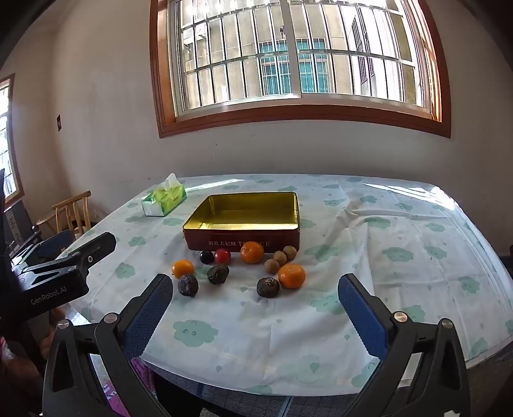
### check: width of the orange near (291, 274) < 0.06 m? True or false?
true

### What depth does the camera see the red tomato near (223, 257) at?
It's about 34.3 cm away.

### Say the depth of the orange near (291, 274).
Somewhere near 28.0 cm.

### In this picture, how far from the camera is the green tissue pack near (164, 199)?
Somewhere near 55.3 cm.

